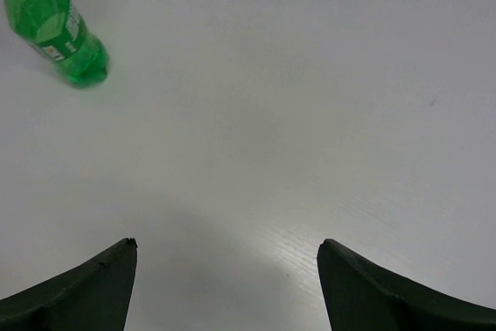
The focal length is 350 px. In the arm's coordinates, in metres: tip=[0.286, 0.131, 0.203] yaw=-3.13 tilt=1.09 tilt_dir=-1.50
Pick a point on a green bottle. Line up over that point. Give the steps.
Green bottle: pixel (42, 13)
Where the gripper would land: (253, 264)
Gap right in the image ~ -0.183 m
Gap up in the image ~ 0.225 m
Image right, in the arm's axes = (cos(yaw), sin(yaw)) = (cos(-3.13), sin(-3.13)) = (-1.000, -0.012)
Image up, in the arm's axes = (-sin(yaw), cos(yaw)) = (0.012, -1.000)
Move = gap right * image right + gap up * image up = -0.183 * (-1.000, -0.012) + 0.225 * (0.012, -1.000) = (0.186, -0.223) m
Goal = tip + move = (0.286, 0.131) + (0.186, -0.223) = (0.472, -0.092) m
Distance to move = sqrt(0.186**2 + (-0.223)**2) = 0.290 m
Lined up already (within 0.02 m)? 0.290 >= 0.02, so no
